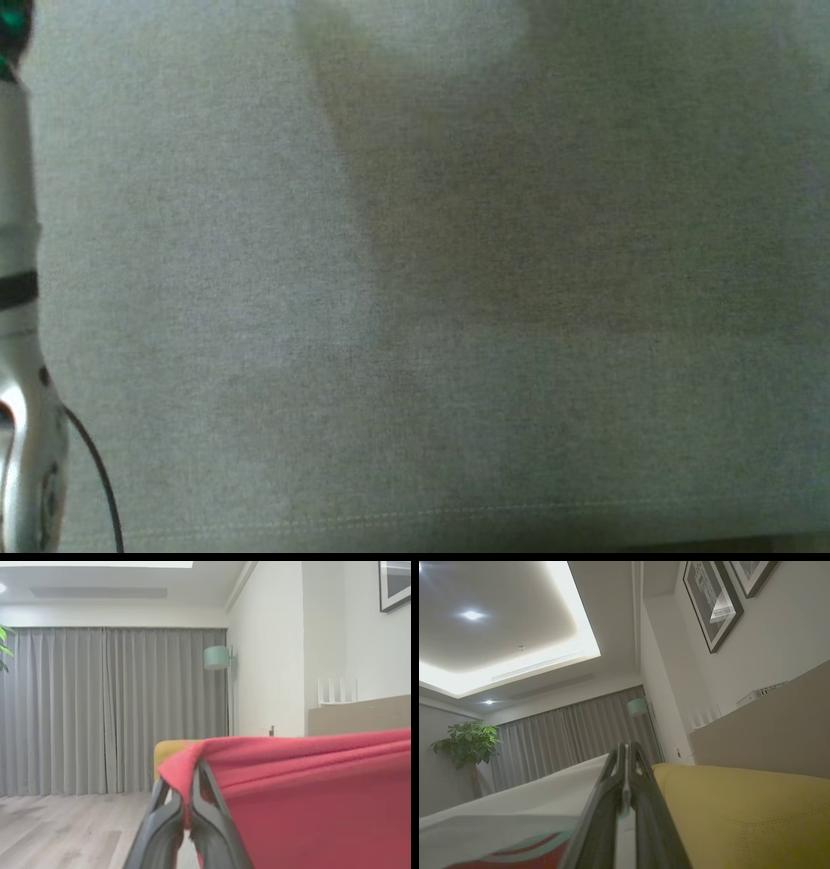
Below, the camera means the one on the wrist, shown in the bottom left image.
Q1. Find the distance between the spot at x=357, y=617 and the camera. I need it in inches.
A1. It's 69.5 in away.

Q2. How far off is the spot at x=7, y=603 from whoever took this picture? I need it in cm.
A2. Close to 334.3 cm.

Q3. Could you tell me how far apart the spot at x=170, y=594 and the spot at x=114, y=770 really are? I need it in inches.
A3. I get 86.6 in.

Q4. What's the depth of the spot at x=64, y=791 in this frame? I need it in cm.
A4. Close to 328.2 cm.

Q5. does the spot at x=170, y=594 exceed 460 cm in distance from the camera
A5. no

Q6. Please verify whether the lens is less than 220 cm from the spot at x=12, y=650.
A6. no

